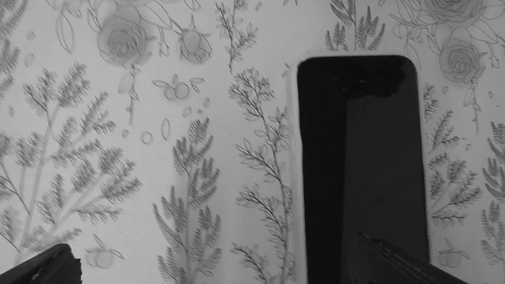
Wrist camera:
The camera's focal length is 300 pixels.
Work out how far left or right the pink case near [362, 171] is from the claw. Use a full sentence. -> Seen from the wrist camera, the pink case near [362, 171] is offset from the fingertips by 7.6 cm right.
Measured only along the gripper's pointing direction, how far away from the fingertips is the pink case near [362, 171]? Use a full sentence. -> The approach-axis offset between the TCP and the pink case near [362, 171] is 7.1 cm.
